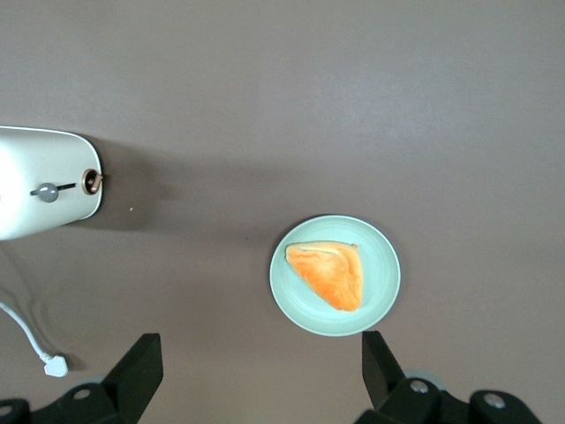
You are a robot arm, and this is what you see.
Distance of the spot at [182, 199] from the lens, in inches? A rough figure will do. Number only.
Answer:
21
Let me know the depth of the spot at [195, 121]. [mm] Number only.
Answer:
515
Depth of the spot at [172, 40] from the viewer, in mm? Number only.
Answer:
492
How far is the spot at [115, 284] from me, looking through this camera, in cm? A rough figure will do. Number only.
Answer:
59
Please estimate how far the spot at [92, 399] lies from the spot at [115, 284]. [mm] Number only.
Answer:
555
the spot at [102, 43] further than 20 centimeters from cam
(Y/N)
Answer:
Y
